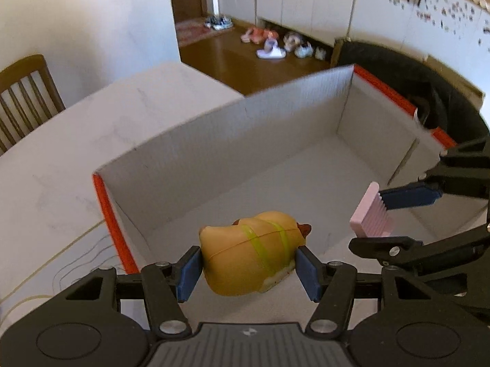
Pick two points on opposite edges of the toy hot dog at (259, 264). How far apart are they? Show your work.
Real size ≈ 4.4 cm
Edges: (248, 217), (266, 291)
Size in the image = sqrt((266 - 248)^2 + (291 - 217)^2) = 76 px
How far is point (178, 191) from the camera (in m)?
0.239
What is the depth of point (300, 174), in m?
0.291
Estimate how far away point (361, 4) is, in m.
1.257
